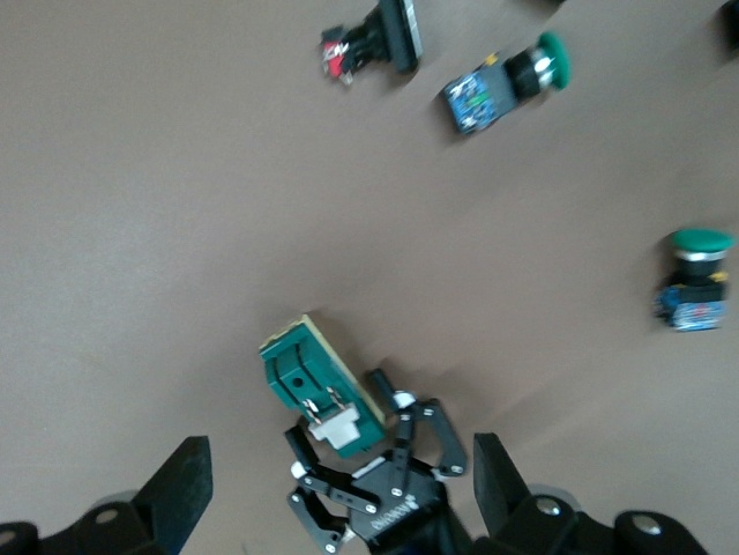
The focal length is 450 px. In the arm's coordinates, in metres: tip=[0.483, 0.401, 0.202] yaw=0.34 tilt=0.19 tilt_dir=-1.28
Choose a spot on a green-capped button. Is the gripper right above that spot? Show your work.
Green-capped button: pixel (694, 239)
Going straight down, the gripper lands at: (358, 276)
Gap right in the image ≈ 0.252 m
Gap up in the image ≈ 0.032 m
Image right, in the arm's axes = (cos(yaw), sin(yaw)) = (cos(0.34), sin(0.34)) = (0.943, 0.333)
Image up, in the arm's axes = (-sin(yaw), cos(yaw)) = (-0.333, 0.943)
Move = gap right × image right + gap up × image up = 0.252 × (0.943, 0.333) + 0.032 × (-0.333, 0.943) = (0.227, 0.114) m
Goal = tip + move = (0.483, 0.401) + (0.227, 0.114) = (0.710, 0.515) m
Distance to move = √(0.227² + 0.114²) = 0.254 m
Lined up (within 0.02 m)? 0.254 ≥ 0.02, so no
